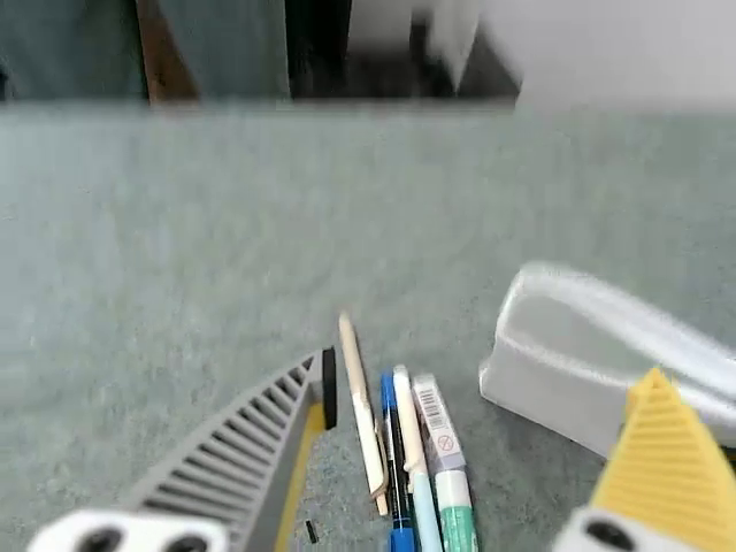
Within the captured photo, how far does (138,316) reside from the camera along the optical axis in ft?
1.240

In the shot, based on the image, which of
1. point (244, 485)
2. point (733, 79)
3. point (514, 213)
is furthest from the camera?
point (733, 79)

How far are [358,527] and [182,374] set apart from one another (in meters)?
0.151

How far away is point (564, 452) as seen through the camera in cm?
36.1

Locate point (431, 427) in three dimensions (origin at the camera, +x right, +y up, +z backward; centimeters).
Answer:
(5.0, -10.4, -34.6)

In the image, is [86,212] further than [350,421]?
Yes

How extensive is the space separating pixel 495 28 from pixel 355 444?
1.489 meters

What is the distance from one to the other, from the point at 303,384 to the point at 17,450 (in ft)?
0.941

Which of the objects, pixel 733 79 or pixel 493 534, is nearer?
pixel 493 534

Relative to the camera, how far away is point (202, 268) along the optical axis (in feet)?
1.346

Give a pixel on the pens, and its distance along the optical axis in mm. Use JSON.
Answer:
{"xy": [398, 447], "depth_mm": 339}

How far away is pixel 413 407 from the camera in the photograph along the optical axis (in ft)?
1.173

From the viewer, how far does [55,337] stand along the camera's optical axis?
0.361 metres

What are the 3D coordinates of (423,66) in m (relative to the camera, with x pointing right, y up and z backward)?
(0.254, 0.755, -1.950)

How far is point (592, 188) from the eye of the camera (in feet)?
1.744

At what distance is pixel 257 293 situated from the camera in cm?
40.3

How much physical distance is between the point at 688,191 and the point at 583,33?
0.800 meters

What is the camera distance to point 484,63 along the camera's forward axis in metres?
1.607

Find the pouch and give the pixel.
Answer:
(575, 357)
